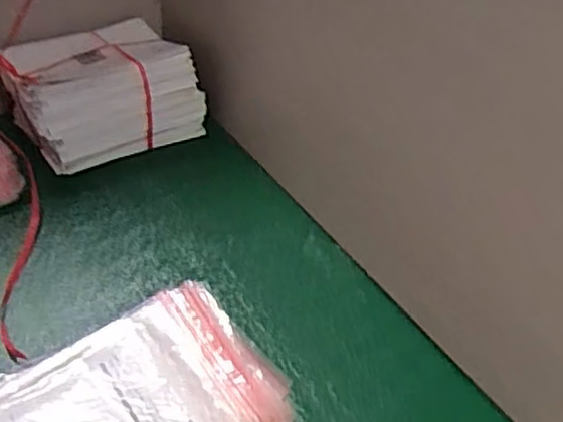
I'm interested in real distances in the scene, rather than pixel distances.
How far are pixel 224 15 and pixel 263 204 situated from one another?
248mm

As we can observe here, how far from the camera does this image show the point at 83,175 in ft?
3.145

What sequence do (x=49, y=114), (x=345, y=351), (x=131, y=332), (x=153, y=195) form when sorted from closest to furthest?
(x=131, y=332), (x=345, y=351), (x=49, y=114), (x=153, y=195)

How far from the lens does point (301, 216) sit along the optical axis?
946mm

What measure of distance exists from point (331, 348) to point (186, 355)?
0.590 feet

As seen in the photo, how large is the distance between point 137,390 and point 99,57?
1.603 feet

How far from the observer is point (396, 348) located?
31.31 inches

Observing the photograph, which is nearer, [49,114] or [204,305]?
[204,305]

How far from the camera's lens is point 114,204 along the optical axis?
941 millimetres

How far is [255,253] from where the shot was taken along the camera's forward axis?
2.940ft

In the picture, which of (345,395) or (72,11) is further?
(72,11)

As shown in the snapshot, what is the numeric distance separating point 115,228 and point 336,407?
1.150 feet

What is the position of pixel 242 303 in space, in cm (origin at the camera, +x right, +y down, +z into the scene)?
(-4.3, 10.4, 82.9)

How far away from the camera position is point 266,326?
31.97 inches

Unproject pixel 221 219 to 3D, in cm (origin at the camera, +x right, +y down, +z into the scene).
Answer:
(-7.7, 1.1, 95.7)

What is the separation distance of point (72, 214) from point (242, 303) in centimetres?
24.8

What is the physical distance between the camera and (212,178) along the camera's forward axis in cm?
101.0

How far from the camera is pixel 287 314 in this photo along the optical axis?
2.711 ft

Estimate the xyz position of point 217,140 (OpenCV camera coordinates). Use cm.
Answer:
(-9.0, -9.9, 103.9)

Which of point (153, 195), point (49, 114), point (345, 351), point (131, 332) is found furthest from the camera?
point (153, 195)

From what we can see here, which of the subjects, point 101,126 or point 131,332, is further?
point 101,126

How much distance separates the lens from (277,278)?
2.857 ft

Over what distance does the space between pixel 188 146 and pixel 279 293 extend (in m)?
0.294
